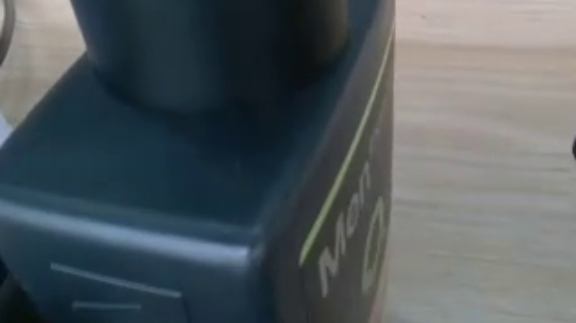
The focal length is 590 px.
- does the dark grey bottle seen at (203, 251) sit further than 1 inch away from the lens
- Yes.
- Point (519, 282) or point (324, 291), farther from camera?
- Point (519, 282).
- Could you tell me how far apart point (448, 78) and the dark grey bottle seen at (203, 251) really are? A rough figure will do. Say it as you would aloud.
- Eight inches.
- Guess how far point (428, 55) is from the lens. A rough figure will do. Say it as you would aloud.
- Ten inches.
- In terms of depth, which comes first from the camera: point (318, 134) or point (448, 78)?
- Point (318, 134).
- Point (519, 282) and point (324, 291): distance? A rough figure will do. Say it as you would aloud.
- Five inches.
